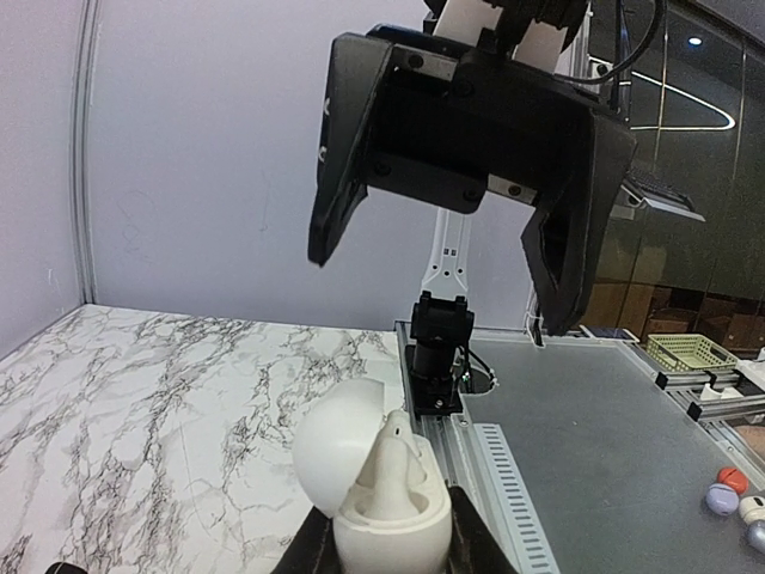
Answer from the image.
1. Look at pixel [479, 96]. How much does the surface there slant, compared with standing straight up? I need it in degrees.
About 33°.
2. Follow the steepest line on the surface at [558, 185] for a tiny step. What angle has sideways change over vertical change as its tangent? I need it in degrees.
About 6°.
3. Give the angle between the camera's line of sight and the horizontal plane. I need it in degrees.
About 19°.
